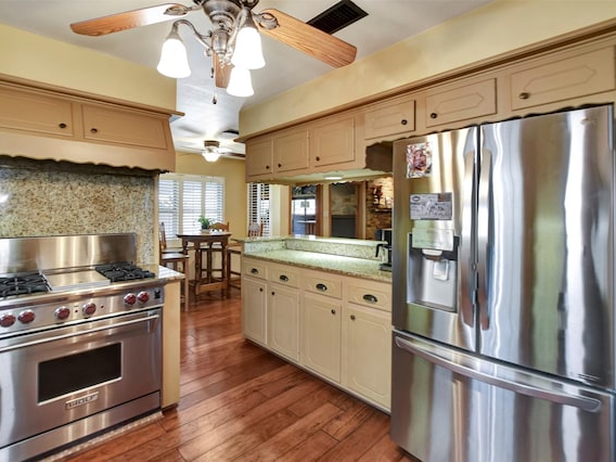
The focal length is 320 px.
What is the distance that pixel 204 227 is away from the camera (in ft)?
18.0

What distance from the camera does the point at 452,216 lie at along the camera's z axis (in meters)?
1.61

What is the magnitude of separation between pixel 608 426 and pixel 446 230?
95 centimetres

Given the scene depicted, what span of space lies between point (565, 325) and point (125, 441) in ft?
7.73

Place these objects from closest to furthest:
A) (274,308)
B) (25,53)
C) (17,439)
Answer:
(17,439) → (25,53) → (274,308)

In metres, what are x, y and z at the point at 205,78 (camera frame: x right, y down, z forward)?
(-0.87, -1.28, 2.68)

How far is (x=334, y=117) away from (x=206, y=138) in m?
2.78

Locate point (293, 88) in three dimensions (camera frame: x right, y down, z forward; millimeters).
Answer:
(-134, -1259, 2841)

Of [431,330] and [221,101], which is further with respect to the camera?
[221,101]

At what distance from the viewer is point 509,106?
65.8 inches

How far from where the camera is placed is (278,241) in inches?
143

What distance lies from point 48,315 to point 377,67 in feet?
8.16

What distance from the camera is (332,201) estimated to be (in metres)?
4.47

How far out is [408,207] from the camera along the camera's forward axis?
1.80 m

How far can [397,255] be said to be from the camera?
186 centimetres

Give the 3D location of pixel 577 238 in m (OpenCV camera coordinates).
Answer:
(1.05, 0.03, 1.30)

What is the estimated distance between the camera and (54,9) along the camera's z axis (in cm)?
173

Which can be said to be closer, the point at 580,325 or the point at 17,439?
the point at 580,325

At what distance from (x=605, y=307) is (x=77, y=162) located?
2788 millimetres

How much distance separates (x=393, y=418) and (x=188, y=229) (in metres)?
5.08

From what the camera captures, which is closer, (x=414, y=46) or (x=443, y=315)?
(x=443, y=315)

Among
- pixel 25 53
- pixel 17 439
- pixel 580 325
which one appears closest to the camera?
pixel 580 325

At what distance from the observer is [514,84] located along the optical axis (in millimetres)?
1660
